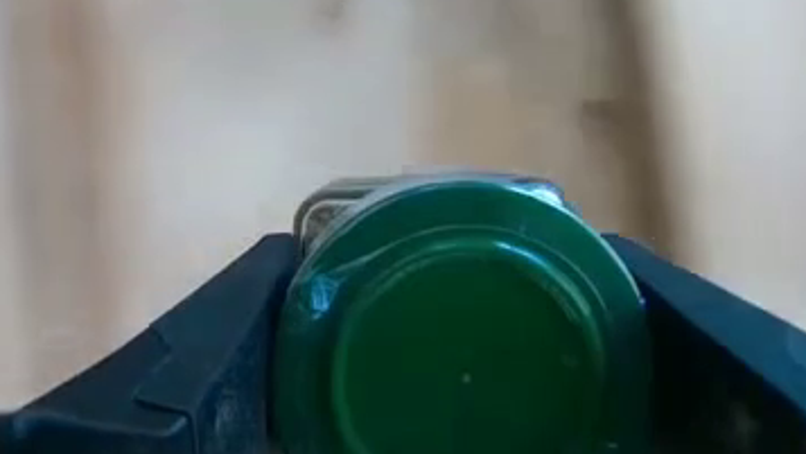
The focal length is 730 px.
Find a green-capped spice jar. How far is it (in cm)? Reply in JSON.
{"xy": [463, 362], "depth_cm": 8.0}
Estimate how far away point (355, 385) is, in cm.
7.9
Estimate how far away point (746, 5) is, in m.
0.226
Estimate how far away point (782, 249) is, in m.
0.219
